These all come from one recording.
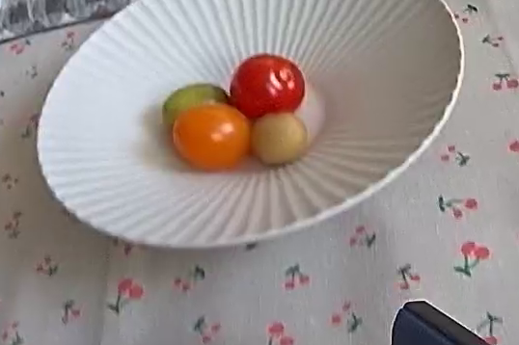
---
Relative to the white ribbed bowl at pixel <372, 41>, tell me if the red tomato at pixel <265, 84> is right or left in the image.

left

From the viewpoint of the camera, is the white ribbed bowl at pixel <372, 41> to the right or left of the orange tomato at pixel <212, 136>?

right

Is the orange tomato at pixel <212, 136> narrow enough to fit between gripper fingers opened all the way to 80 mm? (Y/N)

Y

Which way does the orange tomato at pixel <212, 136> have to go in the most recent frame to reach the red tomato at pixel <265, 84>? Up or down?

up

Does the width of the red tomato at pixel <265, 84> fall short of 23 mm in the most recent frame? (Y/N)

N

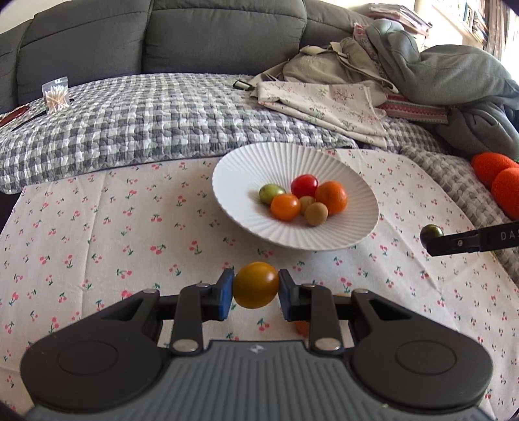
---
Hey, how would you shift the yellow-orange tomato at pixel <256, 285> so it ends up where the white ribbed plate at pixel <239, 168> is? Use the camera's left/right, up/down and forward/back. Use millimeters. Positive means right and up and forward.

(-22, 104, 186)

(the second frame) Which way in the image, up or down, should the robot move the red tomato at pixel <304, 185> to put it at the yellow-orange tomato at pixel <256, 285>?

down

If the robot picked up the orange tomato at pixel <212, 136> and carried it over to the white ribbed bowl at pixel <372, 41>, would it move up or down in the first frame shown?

up

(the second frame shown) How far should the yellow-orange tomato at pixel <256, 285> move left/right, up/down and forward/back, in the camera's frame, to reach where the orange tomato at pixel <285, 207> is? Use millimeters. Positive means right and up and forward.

(33, 49, 141)

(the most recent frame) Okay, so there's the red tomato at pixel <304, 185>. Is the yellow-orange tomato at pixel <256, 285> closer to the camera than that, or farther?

closer

